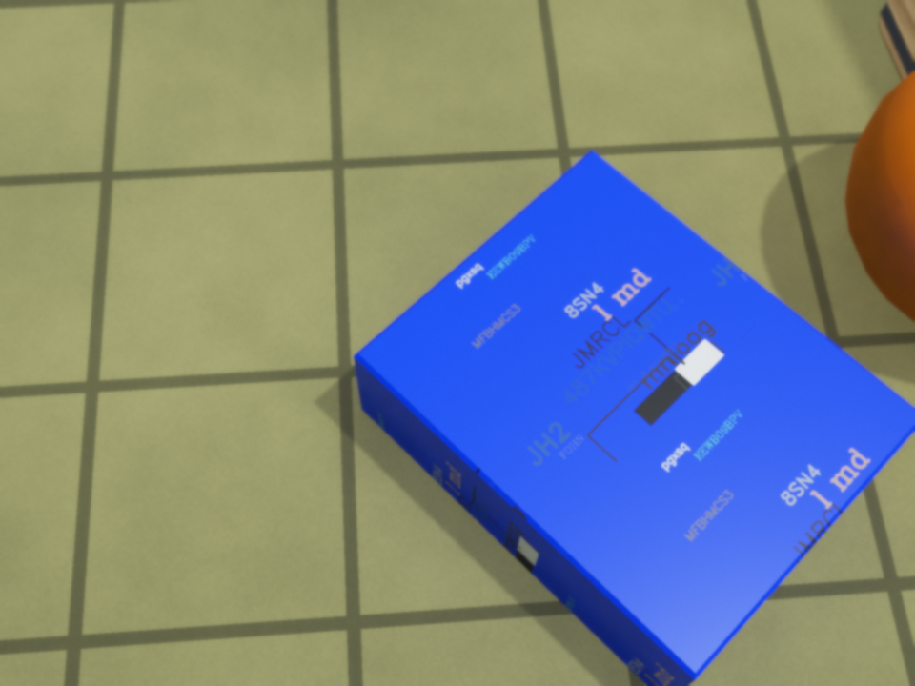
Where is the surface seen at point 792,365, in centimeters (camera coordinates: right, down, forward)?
(6.5, 0.4, 21.9)

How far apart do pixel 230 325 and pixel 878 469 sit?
0.454ft

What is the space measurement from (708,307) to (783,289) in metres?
0.043

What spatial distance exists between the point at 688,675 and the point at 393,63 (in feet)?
0.545

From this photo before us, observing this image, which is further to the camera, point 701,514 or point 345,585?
point 345,585

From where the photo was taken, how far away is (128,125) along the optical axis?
275 mm

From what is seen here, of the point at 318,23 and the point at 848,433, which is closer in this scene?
the point at 848,433

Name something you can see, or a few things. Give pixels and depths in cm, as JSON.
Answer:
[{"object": "box", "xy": [631, 417], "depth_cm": 21.3}]

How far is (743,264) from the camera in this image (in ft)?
0.858

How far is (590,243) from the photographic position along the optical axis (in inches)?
9.04

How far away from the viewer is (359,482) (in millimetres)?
237

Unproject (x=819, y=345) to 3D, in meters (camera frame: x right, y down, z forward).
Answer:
(0.071, 0.000, 0.221)

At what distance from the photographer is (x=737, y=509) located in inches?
8.11

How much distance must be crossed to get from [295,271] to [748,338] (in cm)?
10.2

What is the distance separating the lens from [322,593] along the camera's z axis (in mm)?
227

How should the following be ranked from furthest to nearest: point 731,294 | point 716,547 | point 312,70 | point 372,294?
point 312,70 > point 372,294 > point 731,294 > point 716,547

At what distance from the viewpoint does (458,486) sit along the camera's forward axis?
225 mm

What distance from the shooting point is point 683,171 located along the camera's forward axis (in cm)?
27.2
